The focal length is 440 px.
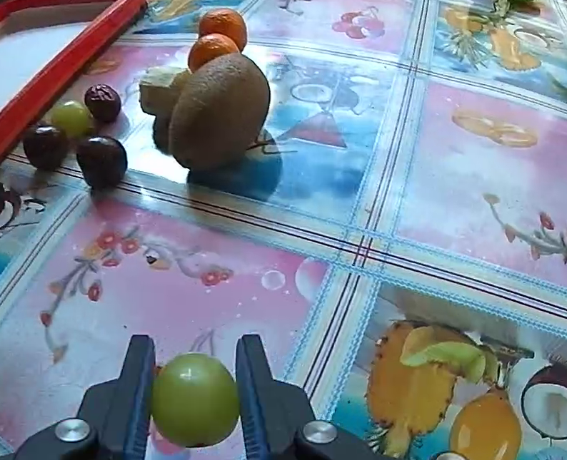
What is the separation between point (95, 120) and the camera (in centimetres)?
24.7

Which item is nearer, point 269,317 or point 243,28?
point 269,317

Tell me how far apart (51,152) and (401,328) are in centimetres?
19.6

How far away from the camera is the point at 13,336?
157 mm

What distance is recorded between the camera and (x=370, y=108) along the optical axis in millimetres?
236

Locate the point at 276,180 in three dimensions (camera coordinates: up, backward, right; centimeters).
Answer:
(2.3, -20.6, -0.3)

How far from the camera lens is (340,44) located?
0.281 metres

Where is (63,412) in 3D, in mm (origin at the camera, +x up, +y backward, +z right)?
(-69, -137, -79)

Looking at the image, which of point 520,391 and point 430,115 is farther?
point 430,115

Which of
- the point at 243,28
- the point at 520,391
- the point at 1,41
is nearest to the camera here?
the point at 520,391

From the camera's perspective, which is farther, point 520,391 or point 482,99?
point 482,99

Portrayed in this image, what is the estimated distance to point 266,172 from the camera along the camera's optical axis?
20.9cm

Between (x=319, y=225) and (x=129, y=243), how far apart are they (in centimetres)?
8.4

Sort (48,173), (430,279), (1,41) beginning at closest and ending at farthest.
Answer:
1. (430,279)
2. (48,173)
3. (1,41)

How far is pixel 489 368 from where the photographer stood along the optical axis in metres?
0.144

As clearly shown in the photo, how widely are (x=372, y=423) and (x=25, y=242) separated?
17.7 centimetres

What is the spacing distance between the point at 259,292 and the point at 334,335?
34 millimetres

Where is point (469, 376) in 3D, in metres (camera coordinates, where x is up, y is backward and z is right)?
(-0.051, -0.143, 0.069)

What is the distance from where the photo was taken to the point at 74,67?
0.272m

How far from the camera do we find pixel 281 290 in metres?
0.169

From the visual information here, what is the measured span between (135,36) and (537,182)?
0.307 meters

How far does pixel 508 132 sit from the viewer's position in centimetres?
22.1

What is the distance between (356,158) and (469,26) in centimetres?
19.2
